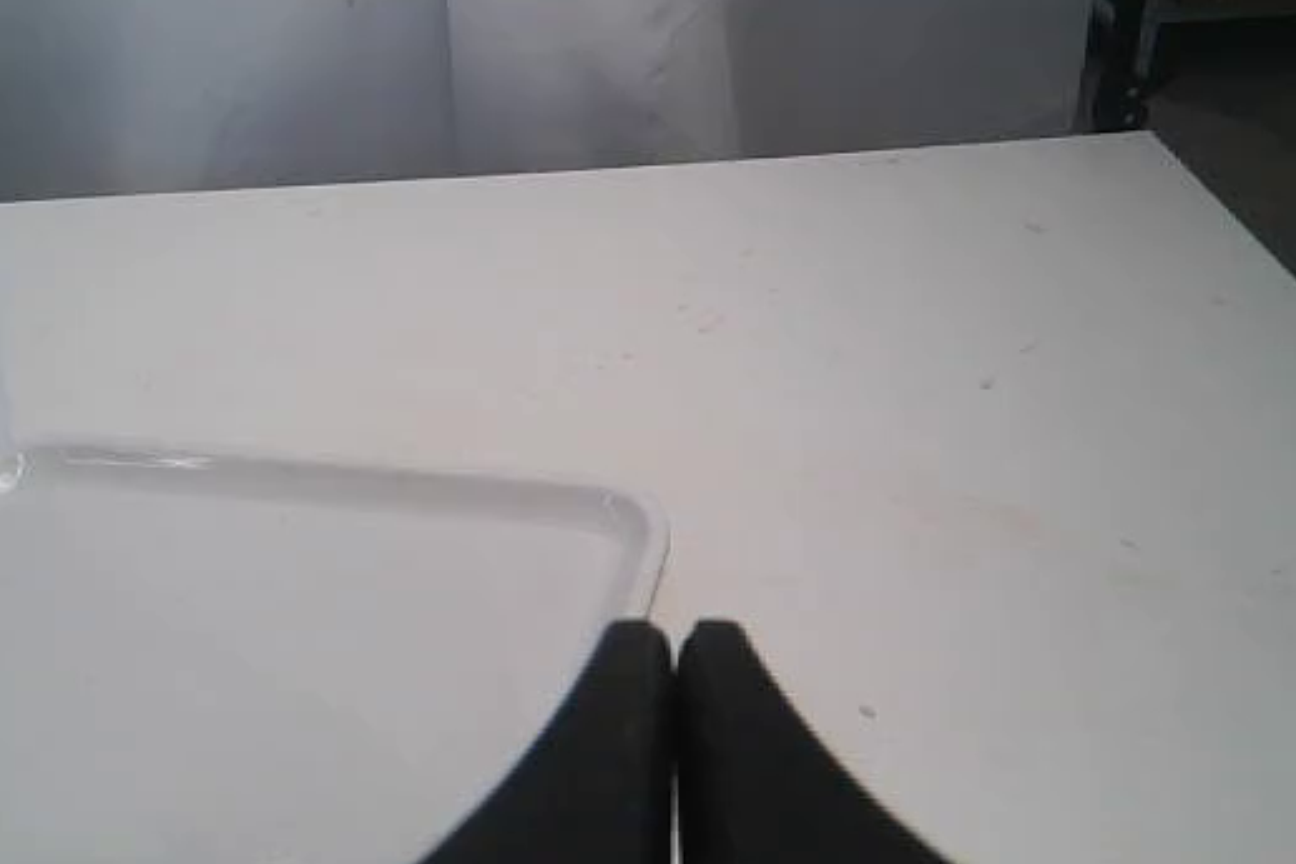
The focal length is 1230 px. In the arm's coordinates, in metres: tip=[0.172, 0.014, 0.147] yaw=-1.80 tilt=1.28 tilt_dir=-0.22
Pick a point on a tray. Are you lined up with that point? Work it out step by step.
Tray: pixel (631, 516)
Going straight down, the gripper lands: below the image
Offset right in the image ~ -0.012 m
Offset up in the image ~ 0.246 m
Image right, in the arm's axes = (cos(yaw), sin(yaw)) = (cos(-1.80), sin(-1.80)) = (-0.227, -0.974)
Image up, in the arm's axes = (-sin(yaw), cos(yaw)) = (0.974, -0.227)
Move = offset right * image right + offset up * image up = -0.012 * (-0.227, -0.974) + 0.246 * (0.974, -0.227) = (0.242, -0.044) m
New position = tip + move = (0.172, 0.014) + (0.242, -0.044) = (0.414, -0.030) m
Length of the move = sqrt(0.242**2 + (-0.044)**2) = 0.246 m
Lined up (within 0.02 m)? 0.246 >= 0.02, so no
